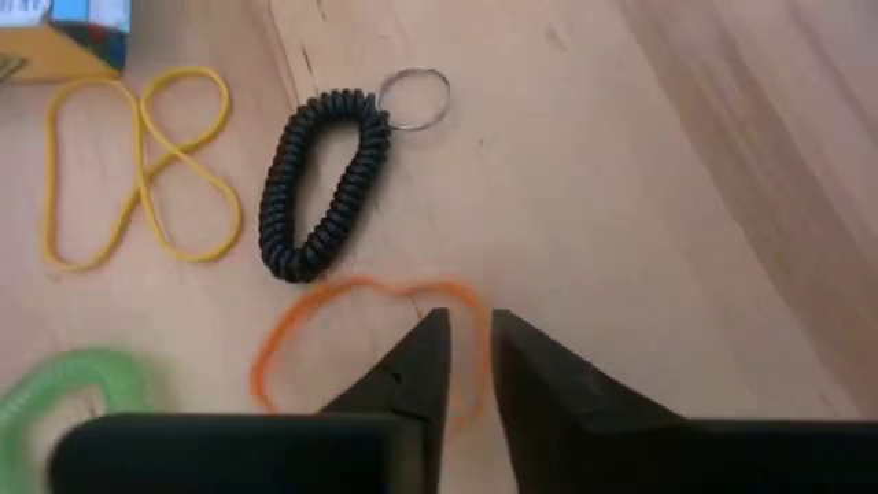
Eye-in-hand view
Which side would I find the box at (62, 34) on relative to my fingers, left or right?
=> Left, I think.
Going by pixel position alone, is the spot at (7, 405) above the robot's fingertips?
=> No.
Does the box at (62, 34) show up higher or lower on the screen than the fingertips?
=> The box at (62, 34) is higher in the image.
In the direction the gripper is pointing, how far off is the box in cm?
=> 4.6cm along the approach axis.
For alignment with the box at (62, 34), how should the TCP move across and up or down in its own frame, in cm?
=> Move the gripper 11.9cm left and 6.9cm up.
